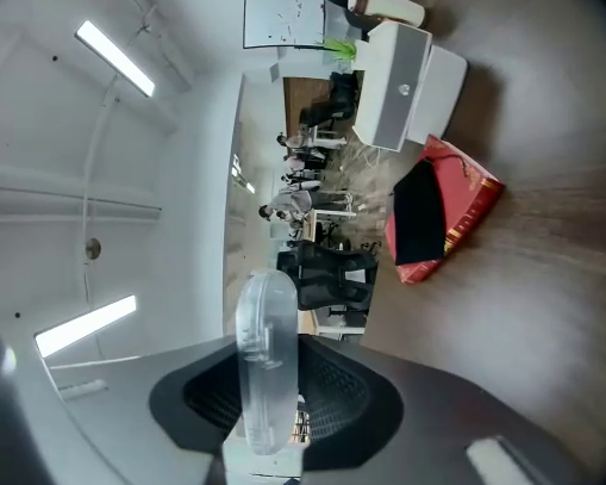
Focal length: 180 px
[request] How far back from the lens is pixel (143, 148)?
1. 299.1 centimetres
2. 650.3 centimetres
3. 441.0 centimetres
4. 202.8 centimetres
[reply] 4.
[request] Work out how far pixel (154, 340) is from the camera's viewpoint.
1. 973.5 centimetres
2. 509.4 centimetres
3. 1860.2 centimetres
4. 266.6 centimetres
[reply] 4.
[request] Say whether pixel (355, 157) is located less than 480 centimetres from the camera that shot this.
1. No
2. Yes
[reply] 2.
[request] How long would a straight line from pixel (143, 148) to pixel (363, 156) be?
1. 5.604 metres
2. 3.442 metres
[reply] 2.
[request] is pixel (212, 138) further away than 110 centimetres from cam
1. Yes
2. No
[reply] 1.
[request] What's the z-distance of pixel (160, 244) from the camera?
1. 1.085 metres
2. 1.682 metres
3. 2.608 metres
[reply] 3.
